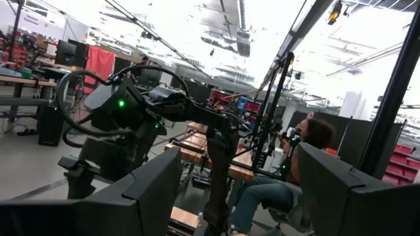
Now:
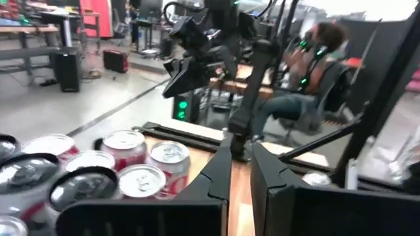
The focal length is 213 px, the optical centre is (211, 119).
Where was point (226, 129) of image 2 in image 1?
[201, 214]
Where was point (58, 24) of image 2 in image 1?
[58, 80]
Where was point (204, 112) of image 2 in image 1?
[184, 184]
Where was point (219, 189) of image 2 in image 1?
on the gripper
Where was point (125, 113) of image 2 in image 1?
hidden
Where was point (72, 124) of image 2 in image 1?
[40, 181]
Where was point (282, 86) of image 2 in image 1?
[265, 169]
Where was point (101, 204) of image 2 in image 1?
on the gripper
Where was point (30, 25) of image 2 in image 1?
[31, 78]
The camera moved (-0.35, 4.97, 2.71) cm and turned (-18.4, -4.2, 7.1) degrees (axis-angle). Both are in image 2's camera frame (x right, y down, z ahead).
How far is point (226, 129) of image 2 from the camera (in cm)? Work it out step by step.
Match in image 1: (201, 214)
Lens distortion: small
With the camera's turn undone = (201, 214) rotated by (18.4, 4.2, -7.1) degrees = (224, 140)
Parallax in y = 140 - 129 = 11 px
Pixels from centre = 140 - 119 = 21 px
Depth = (focal length * move down - pixels from centre * move ahead) / parallax = (213 * 4.97 - 21 * 2.71) / 11 = (1058.61 - 56.91) / 11 = 1001.7 / 11 = 91.1 cm
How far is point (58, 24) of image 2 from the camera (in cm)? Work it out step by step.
Match in image 1: (58, 80)
Lens distortion: small
With the camera's turn undone = (58, 80) rotated by (18.4, 4.2, -7.1) degrees = (59, 27)
Parallax in y = 27 - 24 = 3 px, too small to triangulate
Depth: about 343.4 cm
